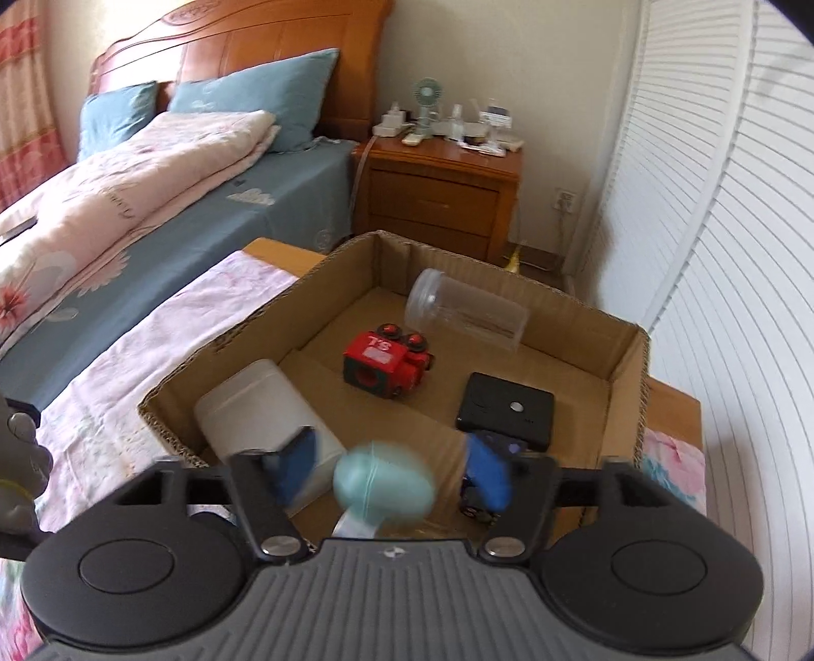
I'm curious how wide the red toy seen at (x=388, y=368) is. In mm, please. around 58 millimetres
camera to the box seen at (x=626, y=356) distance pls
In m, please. around 0.264 metres
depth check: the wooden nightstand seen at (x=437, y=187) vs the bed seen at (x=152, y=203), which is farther the wooden nightstand
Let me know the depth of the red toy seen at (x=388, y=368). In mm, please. around 247 millimetres
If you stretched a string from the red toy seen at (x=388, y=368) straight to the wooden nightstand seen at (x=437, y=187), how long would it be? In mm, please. around 879 millimetres
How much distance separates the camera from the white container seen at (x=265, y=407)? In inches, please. around 8.2 inches
